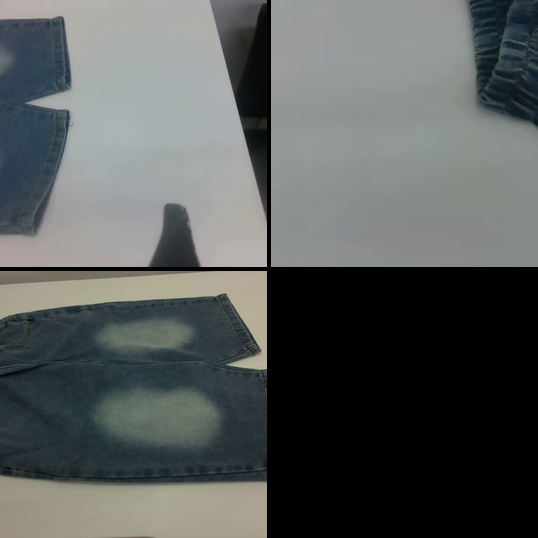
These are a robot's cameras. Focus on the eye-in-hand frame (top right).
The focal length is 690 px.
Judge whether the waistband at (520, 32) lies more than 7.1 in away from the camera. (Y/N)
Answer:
Y
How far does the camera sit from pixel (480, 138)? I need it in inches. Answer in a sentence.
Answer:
Pixel (480, 138) has a depth from the camera of 17.5 in.
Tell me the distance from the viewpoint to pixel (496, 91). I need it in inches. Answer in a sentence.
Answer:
Pixel (496, 91) has a depth from the camera of 17.3 in.
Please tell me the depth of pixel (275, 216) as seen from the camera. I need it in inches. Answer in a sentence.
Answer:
The depth of pixel (275, 216) is 16.4 in.
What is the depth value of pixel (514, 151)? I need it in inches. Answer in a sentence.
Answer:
From the viewpoint of this photo, pixel (514, 151) is 17.2 in away.
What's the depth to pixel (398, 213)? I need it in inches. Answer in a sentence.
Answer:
Measured from the camera, pixel (398, 213) is 16.5 in away.
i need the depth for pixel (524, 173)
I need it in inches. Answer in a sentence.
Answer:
The distance from the camera to pixel (524, 173) is 16.9 in.
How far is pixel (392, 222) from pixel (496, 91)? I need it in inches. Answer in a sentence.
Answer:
Pixel (496, 91) lies at a distance from pixel (392, 222) of about 4.2 in.
